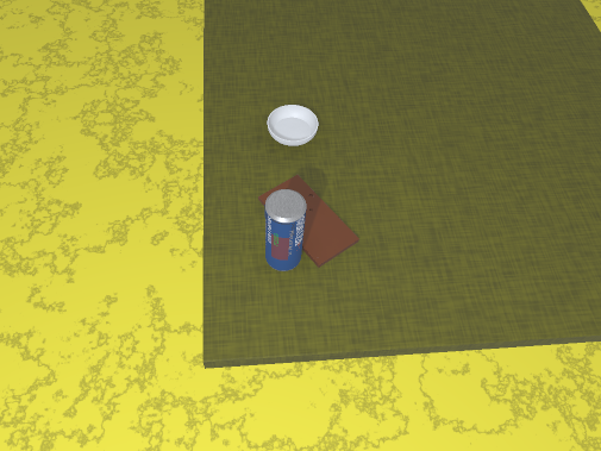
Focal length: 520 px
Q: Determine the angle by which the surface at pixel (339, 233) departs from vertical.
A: Roughly 90°
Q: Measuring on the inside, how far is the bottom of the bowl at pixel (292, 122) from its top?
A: Roughly 2.0 cm
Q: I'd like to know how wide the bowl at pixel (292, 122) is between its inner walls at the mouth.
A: Roughly 8.3 cm
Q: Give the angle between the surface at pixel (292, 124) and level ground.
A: Roughly 0°
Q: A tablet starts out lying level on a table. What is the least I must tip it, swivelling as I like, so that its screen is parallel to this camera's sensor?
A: Roughly 34°
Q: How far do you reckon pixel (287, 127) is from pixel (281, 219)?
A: Roughly 30.8 cm
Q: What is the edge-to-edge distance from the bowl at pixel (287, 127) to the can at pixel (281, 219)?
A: Roughly 18.1 cm
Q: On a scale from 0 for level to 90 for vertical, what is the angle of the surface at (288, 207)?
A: Roughly 0°
